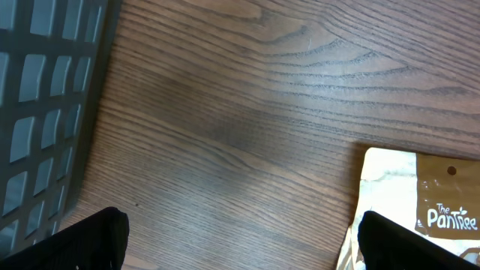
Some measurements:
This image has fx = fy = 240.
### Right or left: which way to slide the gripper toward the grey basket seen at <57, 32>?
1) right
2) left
2) left

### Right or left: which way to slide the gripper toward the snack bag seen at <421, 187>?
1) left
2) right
2) right

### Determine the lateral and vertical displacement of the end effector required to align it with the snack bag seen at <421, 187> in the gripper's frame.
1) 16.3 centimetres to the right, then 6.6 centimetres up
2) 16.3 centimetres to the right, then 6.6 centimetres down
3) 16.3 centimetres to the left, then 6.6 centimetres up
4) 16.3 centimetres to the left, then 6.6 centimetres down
2) 16.3 centimetres to the right, then 6.6 centimetres down

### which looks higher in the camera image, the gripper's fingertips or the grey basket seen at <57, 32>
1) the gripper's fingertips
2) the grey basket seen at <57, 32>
2) the grey basket seen at <57, 32>

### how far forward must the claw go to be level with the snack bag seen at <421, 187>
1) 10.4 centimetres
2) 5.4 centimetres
1) 10.4 centimetres

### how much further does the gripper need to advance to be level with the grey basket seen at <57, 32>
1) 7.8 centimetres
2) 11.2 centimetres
1) 7.8 centimetres

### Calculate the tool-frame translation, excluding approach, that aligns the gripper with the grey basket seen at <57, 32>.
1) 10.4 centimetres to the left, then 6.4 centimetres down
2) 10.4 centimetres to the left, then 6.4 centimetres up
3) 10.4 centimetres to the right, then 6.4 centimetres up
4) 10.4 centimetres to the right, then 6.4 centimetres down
2) 10.4 centimetres to the left, then 6.4 centimetres up

